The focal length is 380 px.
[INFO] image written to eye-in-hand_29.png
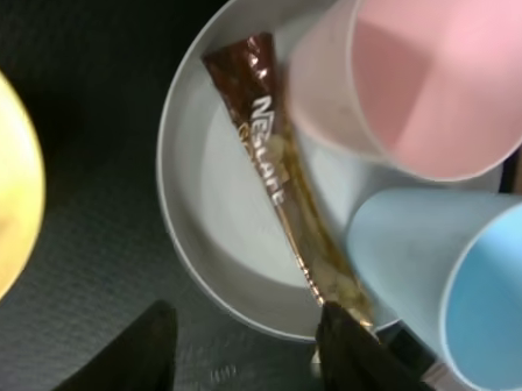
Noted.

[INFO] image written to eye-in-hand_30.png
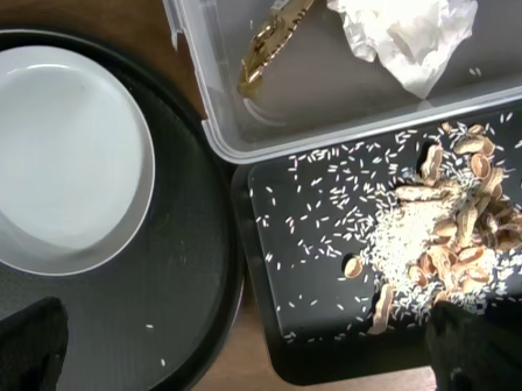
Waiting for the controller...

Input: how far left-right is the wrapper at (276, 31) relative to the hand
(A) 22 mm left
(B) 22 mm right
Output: (B)
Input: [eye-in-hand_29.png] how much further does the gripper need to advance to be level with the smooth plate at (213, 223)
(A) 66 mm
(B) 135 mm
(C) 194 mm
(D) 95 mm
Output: (D)
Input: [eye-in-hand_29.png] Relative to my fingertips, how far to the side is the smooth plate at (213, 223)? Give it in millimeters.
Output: 16 mm left
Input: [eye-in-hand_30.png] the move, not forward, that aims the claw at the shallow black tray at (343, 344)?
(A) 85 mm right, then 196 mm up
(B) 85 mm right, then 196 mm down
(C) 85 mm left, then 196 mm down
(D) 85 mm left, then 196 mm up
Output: (B)
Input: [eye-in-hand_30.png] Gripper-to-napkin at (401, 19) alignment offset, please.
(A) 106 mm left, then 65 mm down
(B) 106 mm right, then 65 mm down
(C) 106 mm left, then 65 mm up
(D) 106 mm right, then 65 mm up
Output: (D)
